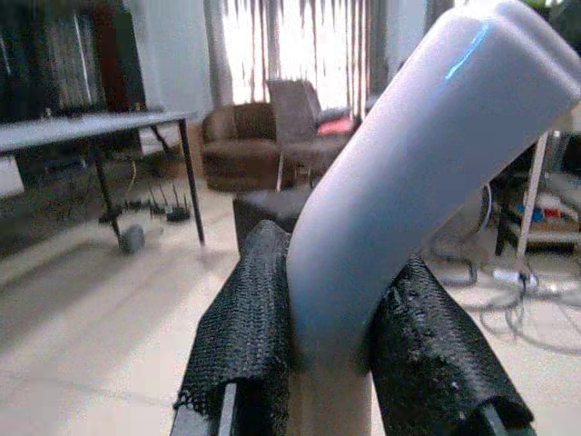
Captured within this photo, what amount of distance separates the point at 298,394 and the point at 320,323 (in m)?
0.02

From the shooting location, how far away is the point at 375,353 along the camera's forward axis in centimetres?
7.1

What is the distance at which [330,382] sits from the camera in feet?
0.25

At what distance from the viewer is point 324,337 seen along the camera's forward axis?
71 millimetres

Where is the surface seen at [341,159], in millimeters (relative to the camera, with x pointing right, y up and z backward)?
(10, 11, -72)

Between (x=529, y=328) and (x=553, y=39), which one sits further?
(x=529, y=328)

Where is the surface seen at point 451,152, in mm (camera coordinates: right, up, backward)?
(27, 10, -61)

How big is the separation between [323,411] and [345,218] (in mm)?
45

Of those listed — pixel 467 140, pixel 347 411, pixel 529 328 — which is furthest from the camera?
pixel 529 328

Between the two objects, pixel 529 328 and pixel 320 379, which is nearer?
pixel 320 379

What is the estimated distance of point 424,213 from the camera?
64 mm

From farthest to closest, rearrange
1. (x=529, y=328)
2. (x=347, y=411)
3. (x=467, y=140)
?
(x=529, y=328) > (x=347, y=411) > (x=467, y=140)

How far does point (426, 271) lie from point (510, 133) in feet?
0.10

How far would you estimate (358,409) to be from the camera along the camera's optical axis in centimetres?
8.3

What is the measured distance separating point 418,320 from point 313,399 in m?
0.03

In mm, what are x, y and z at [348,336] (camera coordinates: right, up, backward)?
(11, -23, -70)

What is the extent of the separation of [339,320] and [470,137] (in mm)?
39

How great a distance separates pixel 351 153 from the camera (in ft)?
0.23

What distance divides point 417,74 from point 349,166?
0.76 inches

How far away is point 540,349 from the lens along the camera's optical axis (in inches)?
39.31

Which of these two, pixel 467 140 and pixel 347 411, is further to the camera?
pixel 347 411

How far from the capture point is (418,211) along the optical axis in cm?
6.3

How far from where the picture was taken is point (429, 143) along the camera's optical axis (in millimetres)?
61
